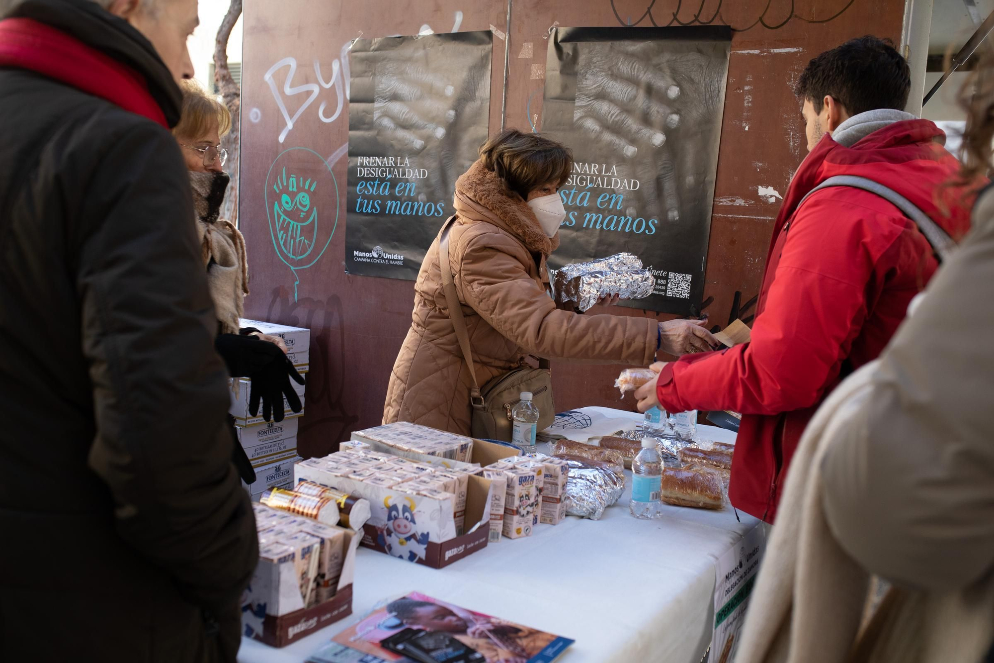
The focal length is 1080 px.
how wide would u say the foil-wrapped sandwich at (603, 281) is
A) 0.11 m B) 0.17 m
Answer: A) 0.11 m
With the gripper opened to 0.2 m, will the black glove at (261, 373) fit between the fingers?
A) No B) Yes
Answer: B) Yes
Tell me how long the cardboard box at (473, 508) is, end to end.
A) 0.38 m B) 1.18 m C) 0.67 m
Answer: A) 0.38 m
